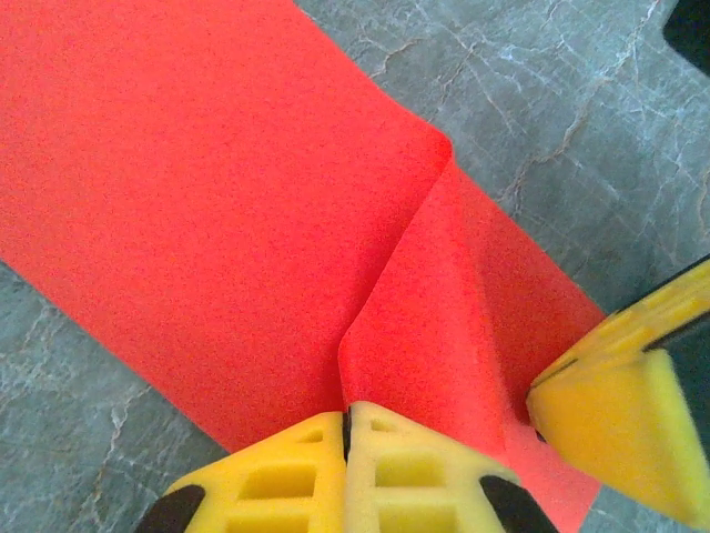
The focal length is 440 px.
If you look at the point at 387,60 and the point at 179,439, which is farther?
the point at 387,60

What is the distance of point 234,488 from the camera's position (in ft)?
0.206

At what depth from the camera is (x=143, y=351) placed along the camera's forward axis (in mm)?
94

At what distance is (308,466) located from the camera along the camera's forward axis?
2.82 inches

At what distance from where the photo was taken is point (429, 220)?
11.6cm

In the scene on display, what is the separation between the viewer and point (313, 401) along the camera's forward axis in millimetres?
102

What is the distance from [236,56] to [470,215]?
0.075m

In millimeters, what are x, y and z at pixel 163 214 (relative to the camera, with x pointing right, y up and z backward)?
(-42, 12, -99)

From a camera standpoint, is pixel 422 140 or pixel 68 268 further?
pixel 422 140

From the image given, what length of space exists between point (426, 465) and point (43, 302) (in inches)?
3.27

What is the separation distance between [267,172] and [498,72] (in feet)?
0.267

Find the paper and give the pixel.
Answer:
[212,189]

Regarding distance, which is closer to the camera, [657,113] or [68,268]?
[68,268]

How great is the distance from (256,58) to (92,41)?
0.126ft

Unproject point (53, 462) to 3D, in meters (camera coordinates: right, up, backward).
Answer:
(-0.059, -0.039, -0.086)

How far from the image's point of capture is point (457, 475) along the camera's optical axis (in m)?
0.064

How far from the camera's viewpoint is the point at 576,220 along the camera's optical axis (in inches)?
5.26

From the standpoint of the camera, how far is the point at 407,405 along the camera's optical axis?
106 mm
